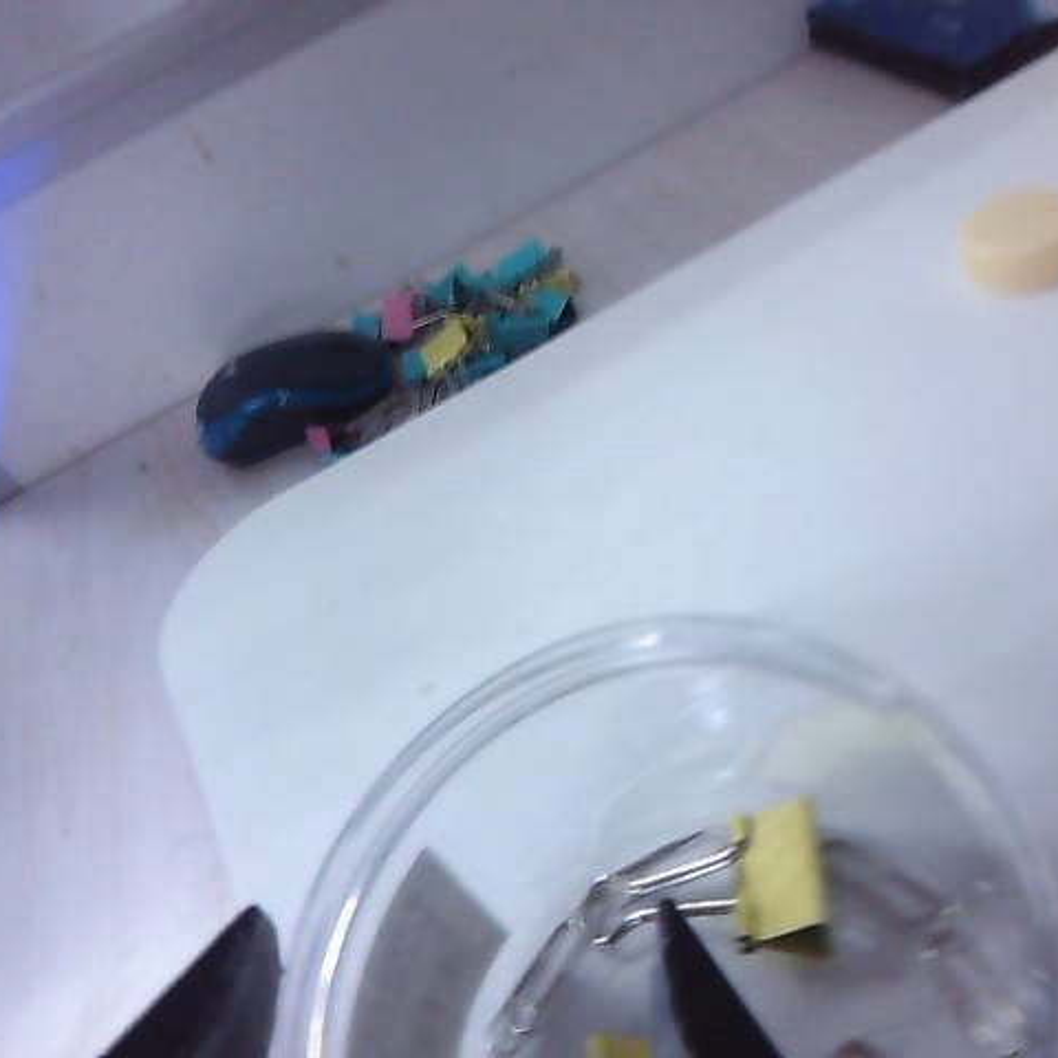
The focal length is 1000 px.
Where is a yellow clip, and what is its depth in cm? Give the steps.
Location: (783, 871)
Opposite edges: (780, 803), (783, 938)
Apparent size = √((783 − 780)² + (938 − 803)²) = 135 px
True size ≈ 2.5 cm
Distance from the camera = focal length × true size / apparent size = 1000 × 2.5 / 135 = 18.5 cm
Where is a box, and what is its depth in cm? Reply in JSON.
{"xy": [483, 706], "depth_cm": 16.4}
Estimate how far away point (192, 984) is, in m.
0.083
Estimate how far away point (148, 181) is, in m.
0.485
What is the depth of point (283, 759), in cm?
26.2
